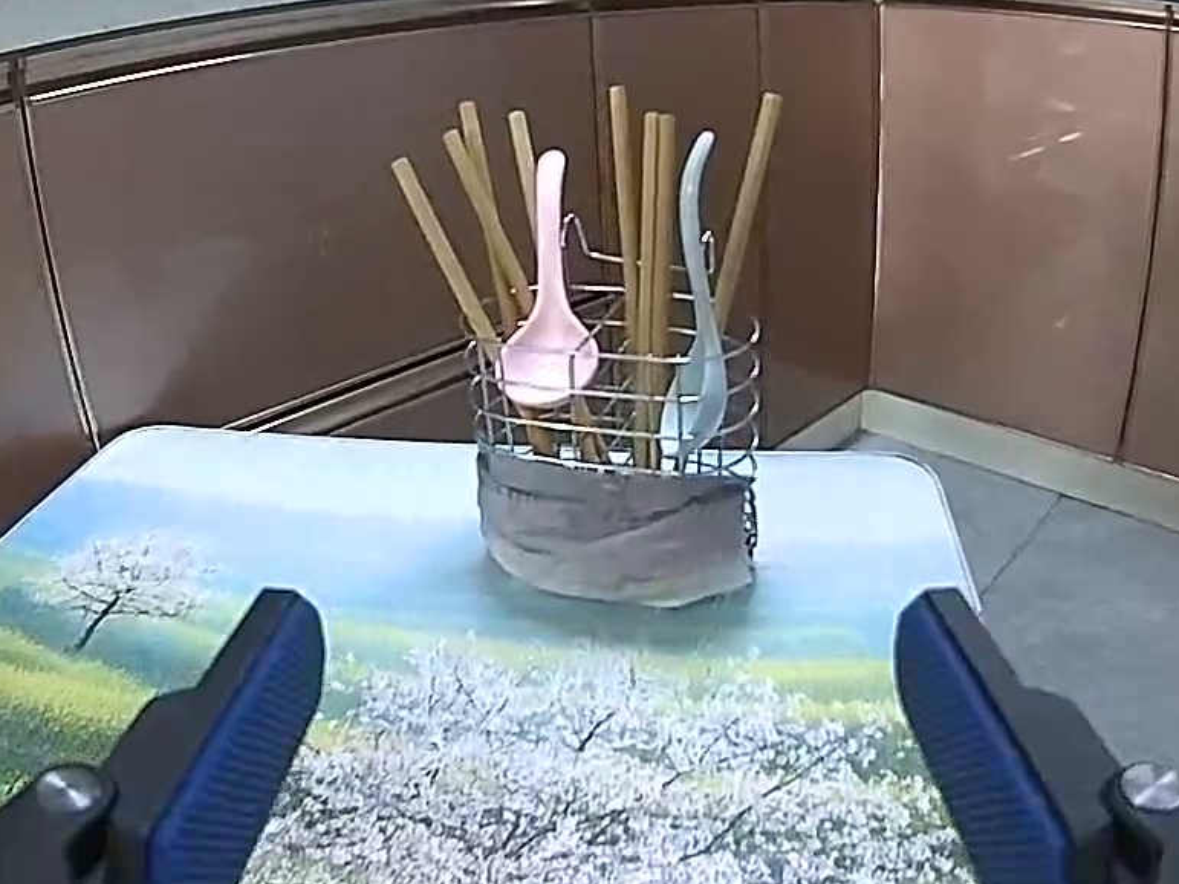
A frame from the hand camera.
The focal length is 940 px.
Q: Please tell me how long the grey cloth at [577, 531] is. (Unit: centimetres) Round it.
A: Roughly 13 centimetres at its longest.
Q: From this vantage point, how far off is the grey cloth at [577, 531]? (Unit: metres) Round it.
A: Approximately 0.44 metres.
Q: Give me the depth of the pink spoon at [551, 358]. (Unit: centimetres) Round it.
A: Roughly 44 centimetres.
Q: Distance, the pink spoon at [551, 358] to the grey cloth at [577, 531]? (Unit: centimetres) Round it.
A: Looks like 8 centimetres.
